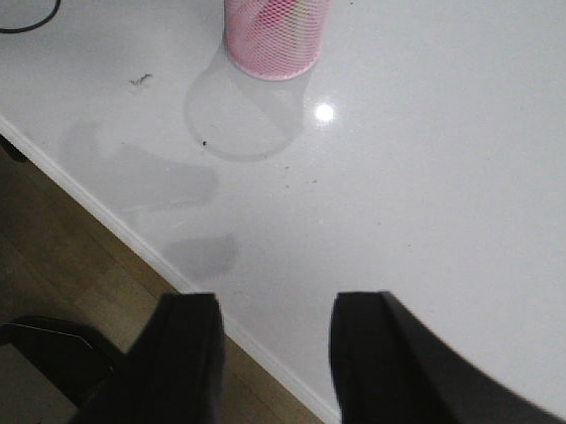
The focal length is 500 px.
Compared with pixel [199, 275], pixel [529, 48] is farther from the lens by 96 mm.
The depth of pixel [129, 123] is 374 mm.
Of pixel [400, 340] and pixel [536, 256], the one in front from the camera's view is pixel [400, 340].
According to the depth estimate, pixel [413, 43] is 426 mm from the camera.
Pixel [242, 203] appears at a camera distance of 361 mm.
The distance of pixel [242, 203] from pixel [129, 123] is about 108 mm.
